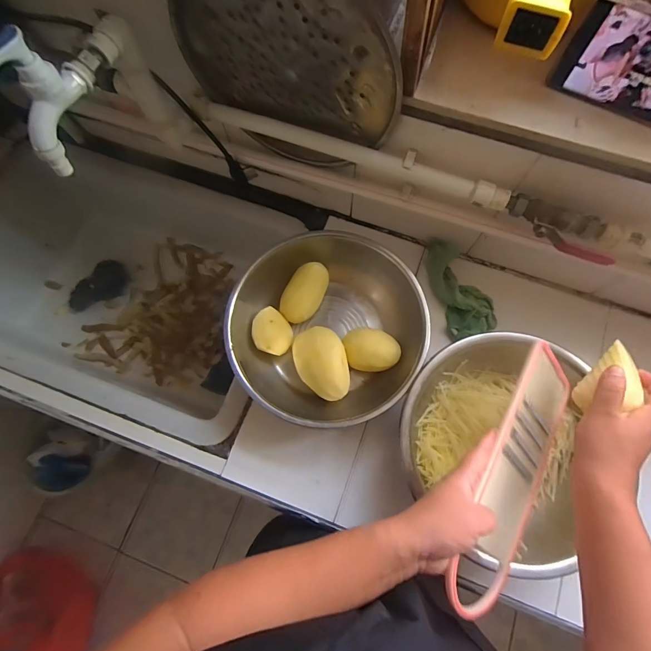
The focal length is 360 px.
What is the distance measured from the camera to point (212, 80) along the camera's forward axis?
44.7 cm

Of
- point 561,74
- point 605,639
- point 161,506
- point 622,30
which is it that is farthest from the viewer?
point 161,506

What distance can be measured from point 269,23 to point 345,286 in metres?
0.347

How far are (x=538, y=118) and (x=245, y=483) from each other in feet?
1.874

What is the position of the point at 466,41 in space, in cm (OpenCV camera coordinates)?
(16.0, -32.2, 41.3)

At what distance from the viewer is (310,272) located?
0.537 meters

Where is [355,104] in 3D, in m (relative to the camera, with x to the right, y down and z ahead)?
(0.033, -0.248, 0.409)

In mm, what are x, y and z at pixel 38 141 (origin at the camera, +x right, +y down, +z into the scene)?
(-251, -161, 319)

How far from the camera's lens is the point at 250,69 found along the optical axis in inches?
16.56

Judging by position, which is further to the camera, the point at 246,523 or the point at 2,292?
the point at 246,523

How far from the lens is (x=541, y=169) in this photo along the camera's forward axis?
0.423m

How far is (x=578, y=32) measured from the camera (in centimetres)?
33.9

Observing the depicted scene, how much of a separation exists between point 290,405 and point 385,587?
0.247m

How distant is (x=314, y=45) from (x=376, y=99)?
0.081 metres

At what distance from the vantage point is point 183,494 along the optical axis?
118.4 centimetres

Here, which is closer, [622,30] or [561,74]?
[622,30]

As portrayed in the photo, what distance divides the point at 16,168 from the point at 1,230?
0.400 feet

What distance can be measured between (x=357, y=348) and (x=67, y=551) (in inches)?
46.45

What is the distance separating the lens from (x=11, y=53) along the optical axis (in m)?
0.281

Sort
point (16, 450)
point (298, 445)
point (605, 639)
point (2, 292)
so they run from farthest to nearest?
point (16, 450), point (2, 292), point (298, 445), point (605, 639)

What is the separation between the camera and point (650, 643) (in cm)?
24.7

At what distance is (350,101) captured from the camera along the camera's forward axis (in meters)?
0.407

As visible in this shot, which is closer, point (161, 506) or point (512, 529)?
point (512, 529)
